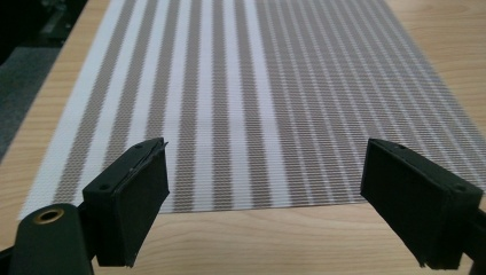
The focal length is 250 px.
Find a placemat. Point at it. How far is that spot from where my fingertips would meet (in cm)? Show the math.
Where the fingertips would meet: pixel (265, 151), depth ≈ 11.2 cm
Placemat: pixel (265, 81), depth ≈ 19.9 cm
Forward = object depth − fingertip depth = 19.9 − 11.2 = 8.7 cm
Right of the fingertips ≈ 0.8 cm
Down from the fingertips ≈ -5.1 cm
Straight-line distance = √(forward² + right² + down²) = √(8.7² + 0.8² + (-5.1)²) = 10.1 cm
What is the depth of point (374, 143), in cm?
8.8
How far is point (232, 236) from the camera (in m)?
0.133
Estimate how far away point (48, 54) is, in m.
1.164
